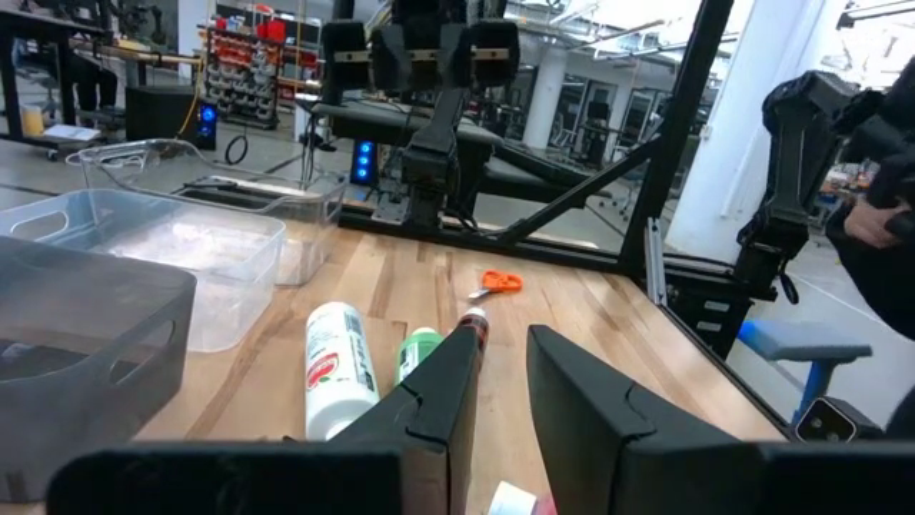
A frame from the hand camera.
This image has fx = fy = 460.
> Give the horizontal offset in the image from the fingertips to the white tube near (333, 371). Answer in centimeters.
9.5cm left
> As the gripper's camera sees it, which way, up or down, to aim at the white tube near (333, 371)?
down
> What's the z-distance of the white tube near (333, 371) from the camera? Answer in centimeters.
30.7cm
